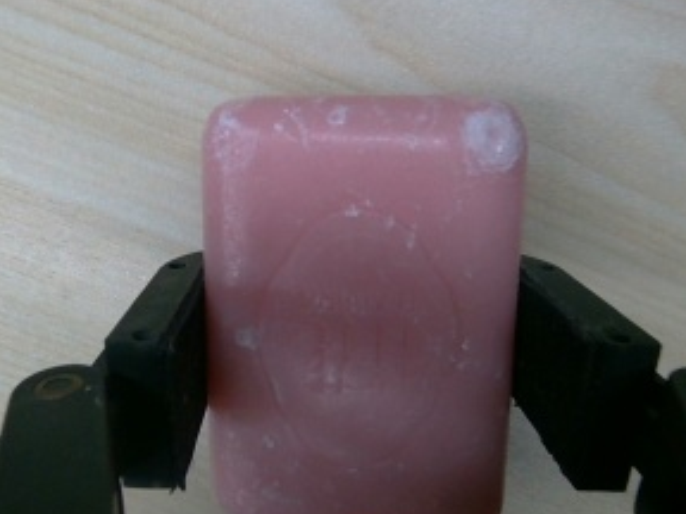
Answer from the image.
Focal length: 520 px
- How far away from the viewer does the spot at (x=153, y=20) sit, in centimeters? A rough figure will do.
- About 11 cm
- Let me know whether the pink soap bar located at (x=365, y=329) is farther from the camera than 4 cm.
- Yes
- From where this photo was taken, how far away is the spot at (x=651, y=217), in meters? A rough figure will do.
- About 0.11 m
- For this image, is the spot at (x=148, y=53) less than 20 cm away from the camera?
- Yes
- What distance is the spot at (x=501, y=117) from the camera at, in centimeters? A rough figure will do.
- About 8 cm
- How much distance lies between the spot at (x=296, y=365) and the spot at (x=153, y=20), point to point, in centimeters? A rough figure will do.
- About 8 cm
